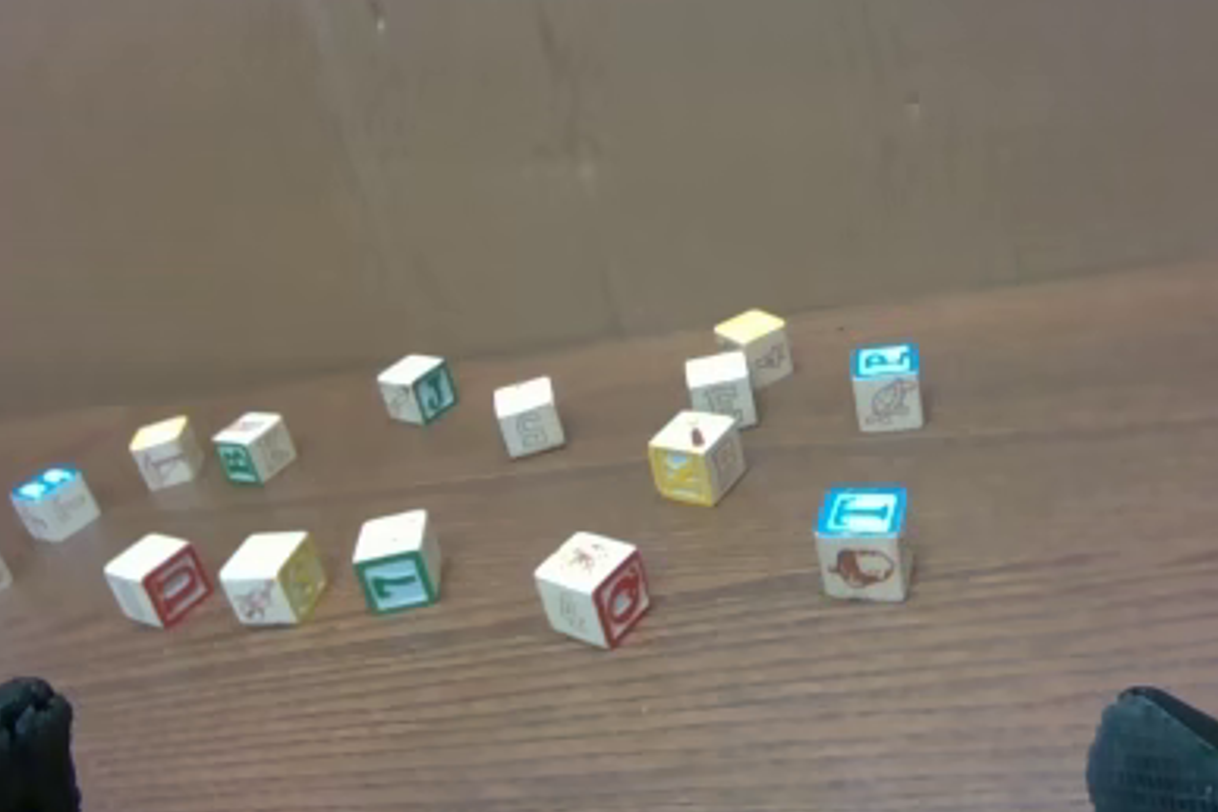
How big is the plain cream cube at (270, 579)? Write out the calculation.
Real size: about 4.5 cm
Endpoints: (221, 579), (325, 579)
Size in pixels = 325 - 221 = 104 px
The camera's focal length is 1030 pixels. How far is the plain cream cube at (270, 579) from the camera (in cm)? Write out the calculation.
Distance from the camera = focal length * real size / size in pixels = 1030 * 4.5 / 104 = 44.6 cm
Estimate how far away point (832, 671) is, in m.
0.354
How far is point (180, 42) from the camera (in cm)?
64.0
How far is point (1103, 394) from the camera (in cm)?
47.0
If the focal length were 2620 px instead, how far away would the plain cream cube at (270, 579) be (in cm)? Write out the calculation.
Distance from the camera = focal length * real size / size in pixels = 2620 * 4.5 / 104 = 113.4 cm
